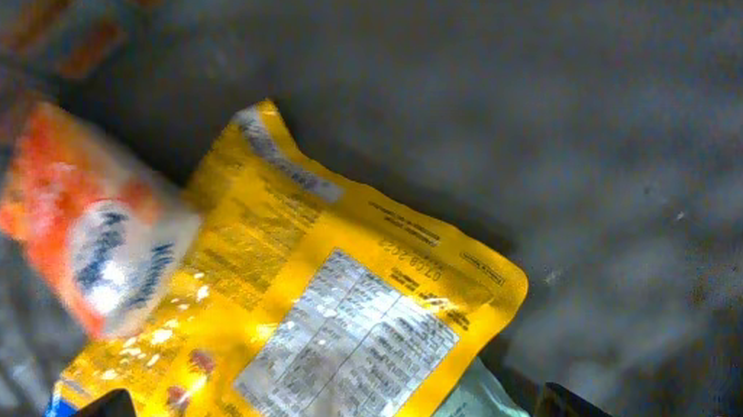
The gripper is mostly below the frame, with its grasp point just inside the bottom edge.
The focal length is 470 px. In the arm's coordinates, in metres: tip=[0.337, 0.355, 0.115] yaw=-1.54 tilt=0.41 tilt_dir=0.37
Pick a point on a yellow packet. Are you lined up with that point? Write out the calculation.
Yellow packet: at (332, 310)
Spot straight below the gripper: (365, 331)
Offset right in the picture ≈ -0.012 m
Offset up in the picture ≈ 0.007 m
Picture right, in the arm's axes = (cos(yaw), sin(yaw)) = (cos(-1.54), sin(-1.54)) = (0.031, -1.000)
Picture up, in the arm's axes = (-sin(yaw), cos(yaw)) = (1.000, 0.031)
Move = offset right × picture right + offset up × picture up = -0.012 × (0.031, -1.000) + 0.007 × (1.000, 0.031) = (0.007, 0.012) m
New position = tip + move = (0.337, 0.355) + (0.007, 0.012) = (0.344, 0.367) m
Length of the move = √(0.007² + 0.012²) = 0.014 m
Lined up (within 0.02 m)? 0.014 < 0.02, so yes
